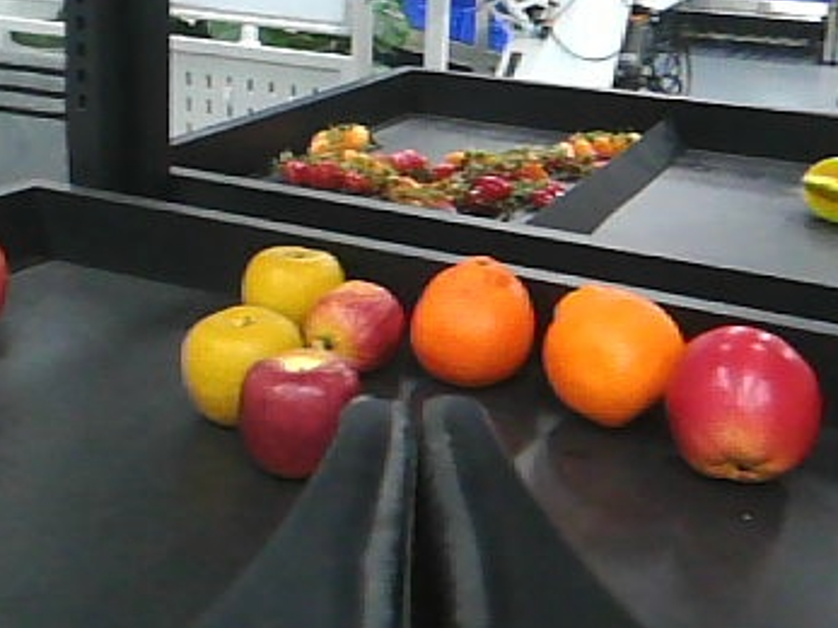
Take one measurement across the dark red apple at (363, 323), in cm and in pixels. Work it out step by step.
Real span ≈ 7.0 cm
Edges: (316, 300), (400, 342)
Apparent span = √((400 − 316)² + (342 − 300)²) = 94 px
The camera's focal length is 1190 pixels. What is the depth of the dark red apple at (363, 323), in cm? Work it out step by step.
Depth = focal length × real span ÷ apparent span = 1190 × 7.0 ÷ 94 = 88.6 cm
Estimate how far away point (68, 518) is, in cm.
68.6
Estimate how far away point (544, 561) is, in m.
0.086
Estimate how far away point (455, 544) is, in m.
0.089
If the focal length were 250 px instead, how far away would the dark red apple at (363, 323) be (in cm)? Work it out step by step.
Depth = focal length × real span ÷ apparent span = 250 × 7.0 ÷ 94 = 18.6 cm
